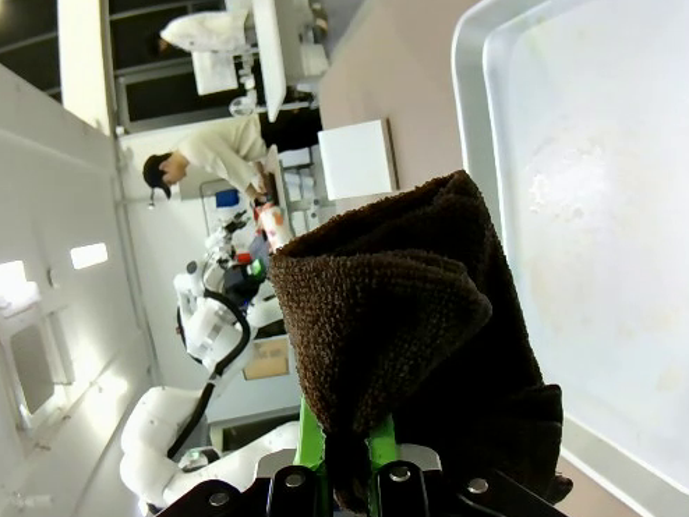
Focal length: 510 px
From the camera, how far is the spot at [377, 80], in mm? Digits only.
748
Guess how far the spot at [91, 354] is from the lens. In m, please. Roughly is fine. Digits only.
4.04
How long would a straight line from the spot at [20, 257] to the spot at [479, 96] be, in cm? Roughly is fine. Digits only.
352
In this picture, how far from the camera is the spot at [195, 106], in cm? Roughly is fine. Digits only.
646
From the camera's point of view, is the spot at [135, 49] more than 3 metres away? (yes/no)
yes
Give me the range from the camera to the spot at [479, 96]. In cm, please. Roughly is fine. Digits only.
44
